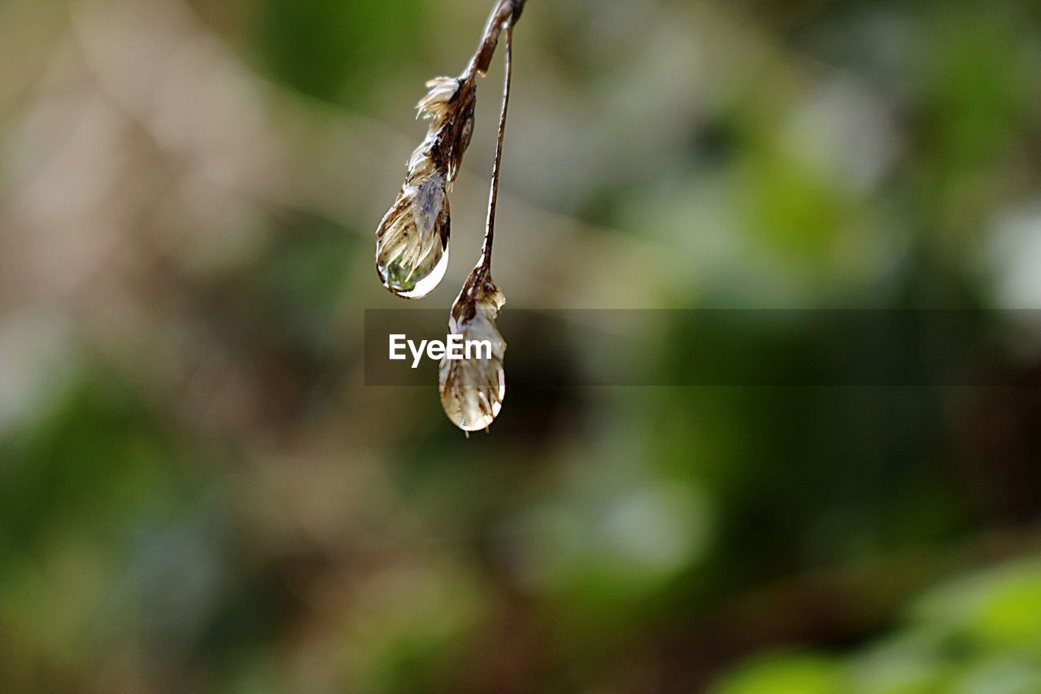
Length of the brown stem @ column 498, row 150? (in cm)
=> 1.5 cm.
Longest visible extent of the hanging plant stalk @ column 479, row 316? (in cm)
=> 2.5 cm.
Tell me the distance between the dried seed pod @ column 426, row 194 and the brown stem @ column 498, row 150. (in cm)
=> 0.6 cm.
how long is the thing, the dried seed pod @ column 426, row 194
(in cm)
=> 1.4 cm.
